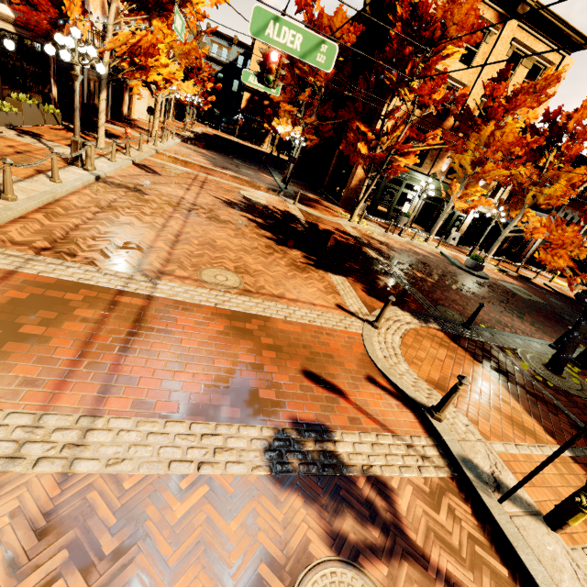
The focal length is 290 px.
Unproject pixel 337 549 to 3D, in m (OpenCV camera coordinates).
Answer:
(0.42, 2.48, 2.84)

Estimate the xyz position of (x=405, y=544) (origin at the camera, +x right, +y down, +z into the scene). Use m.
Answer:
(1.18, 2.64, 3.09)

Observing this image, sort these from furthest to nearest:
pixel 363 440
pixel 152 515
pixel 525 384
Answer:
1. pixel 525 384
2. pixel 363 440
3. pixel 152 515

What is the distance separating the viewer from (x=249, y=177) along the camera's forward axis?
2012 centimetres

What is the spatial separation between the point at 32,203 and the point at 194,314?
15.9 feet

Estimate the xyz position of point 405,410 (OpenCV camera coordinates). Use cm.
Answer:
(187, 195, 488)

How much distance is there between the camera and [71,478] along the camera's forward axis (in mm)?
2643

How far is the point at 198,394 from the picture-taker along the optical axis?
3.82 meters

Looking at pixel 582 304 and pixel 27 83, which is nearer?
pixel 27 83

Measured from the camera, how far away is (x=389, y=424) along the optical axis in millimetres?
4488

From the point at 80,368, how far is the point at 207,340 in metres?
1.69

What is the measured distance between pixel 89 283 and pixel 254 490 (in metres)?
4.26

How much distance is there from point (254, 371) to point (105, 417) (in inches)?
77.7

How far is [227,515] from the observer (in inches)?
110

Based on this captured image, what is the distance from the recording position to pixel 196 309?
5.38m

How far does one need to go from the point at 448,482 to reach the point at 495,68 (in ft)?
80.4

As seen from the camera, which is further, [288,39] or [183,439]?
[288,39]

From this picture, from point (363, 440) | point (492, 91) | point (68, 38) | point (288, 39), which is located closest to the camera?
point (363, 440)

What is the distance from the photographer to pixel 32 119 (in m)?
12.1

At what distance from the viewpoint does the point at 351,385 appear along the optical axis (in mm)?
4973

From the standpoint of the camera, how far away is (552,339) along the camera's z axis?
11.0m

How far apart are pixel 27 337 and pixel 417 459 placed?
542cm
